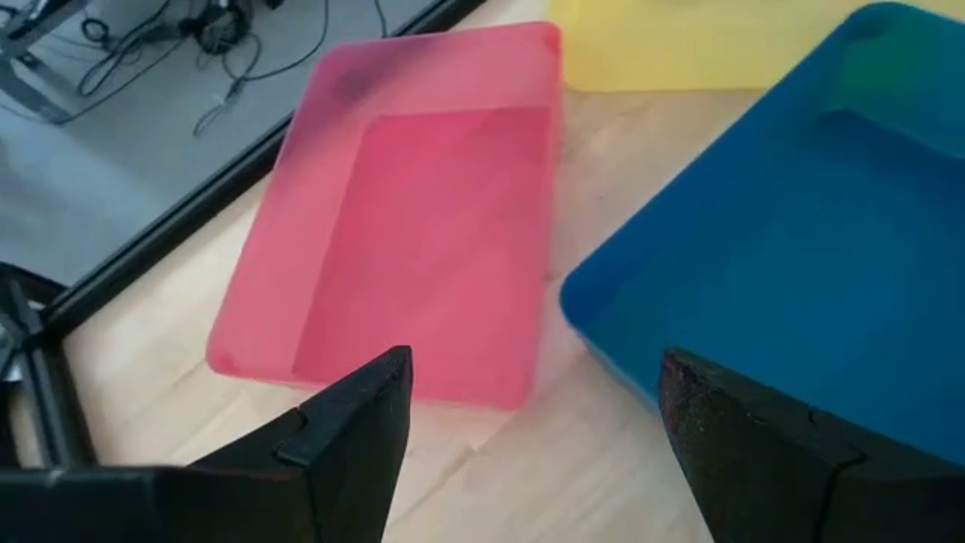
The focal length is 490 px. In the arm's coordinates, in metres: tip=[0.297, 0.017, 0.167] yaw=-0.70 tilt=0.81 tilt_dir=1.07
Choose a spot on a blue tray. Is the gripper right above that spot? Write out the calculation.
Blue tray: at (781, 269)
Going straight down, the gripper lands at: (573, 447)
Error right in the image ≈ 0.128 m
Error up in the image ≈ 0.095 m
Image right, in the arm's axes = (cos(yaw), sin(yaw)) = (cos(-0.70), sin(-0.70)) = (0.765, -0.644)
Image up, in the arm's axes = (-sin(yaw), cos(yaw)) = (0.644, 0.765)
Move = error right * image right + error up * image up = 0.128 * (0.765, -0.644) + 0.095 * (0.644, 0.765) = (0.159, -0.010) m
Goal = tip + move = (0.297, 0.017) + (0.159, -0.010) = (0.456, 0.007) m
Distance to move = sqrt(0.159^2 + (-0.010)^2) = 0.159 m
Lined up (within 0.02 m)? 0.159 >= 0.02, so no
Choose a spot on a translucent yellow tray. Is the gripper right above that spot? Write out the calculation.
Translucent yellow tray: at (641, 44)
Going straight down, the gripper lands at: (573, 447)
Error right in the image ≈ 0.066 m
Error up in the image ≈ 0.248 m
Image right, in the arm's axes = (cos(yaw), sin(yaw)) = (cos(-0.70), sin(-0.70)) = (0.765, -0.644)
Image up, in the arm's axes = (-sin(yaw), cos(yaw)) = (0.644, 0.765)
Move = error right * image right + error up * image up = 0.066 * (0.765, -0.644) + 0.248 * (0.644, 0.765) = (0.210, 0.147) m
Goal = tip + move = (0.297, 0.017) + (0.210, 0.147) = (0.507, 0.164) m
Distance to move = sqrt(0.210^2 + 0.147^2) = 0.256 m
Lined up (within 0.02 m)? 0.256 >= 0.02, so no
